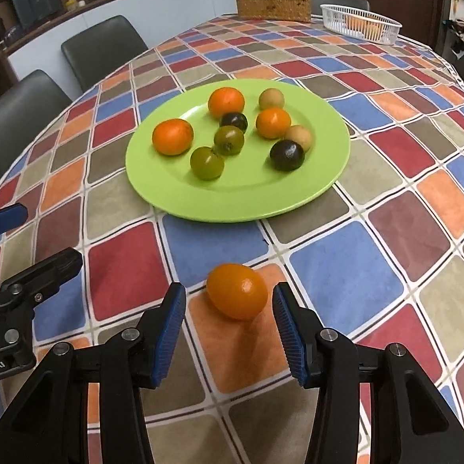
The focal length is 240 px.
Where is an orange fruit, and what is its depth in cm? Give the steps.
Position in the image: (237, 289)
Endpoints: (207, 276), (265, 305)
Span in pixels = sqrt((265 - 207)^2 + (305 - 276)^2) = 65 px
Physical span ≈ 3.8 cm
Distance from the camera = focal length * physical span / span in pixels = 240 * 3.8 / 65 = 14.0 cm
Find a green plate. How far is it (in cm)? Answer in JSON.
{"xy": [250, 190], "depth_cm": 18.9}
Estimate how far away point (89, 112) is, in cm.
36.0
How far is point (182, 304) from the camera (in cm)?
11.4
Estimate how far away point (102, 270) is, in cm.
18.0
